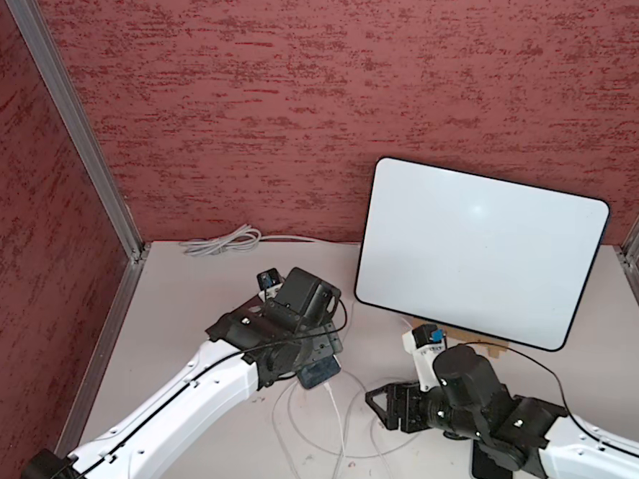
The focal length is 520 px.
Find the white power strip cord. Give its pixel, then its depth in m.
(245, 234), 1.220 m
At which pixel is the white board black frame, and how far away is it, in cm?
(491, 256), 91.8 cm
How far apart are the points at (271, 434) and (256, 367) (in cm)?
43.8
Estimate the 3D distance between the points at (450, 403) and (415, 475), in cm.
30.2
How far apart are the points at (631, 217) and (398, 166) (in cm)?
61.9
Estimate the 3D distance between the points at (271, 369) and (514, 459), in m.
0.29
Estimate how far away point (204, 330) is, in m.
0.57
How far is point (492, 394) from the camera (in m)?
0.62
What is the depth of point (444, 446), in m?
0.92
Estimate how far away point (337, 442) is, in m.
0.92
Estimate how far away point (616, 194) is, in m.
1.15
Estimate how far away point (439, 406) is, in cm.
69.3
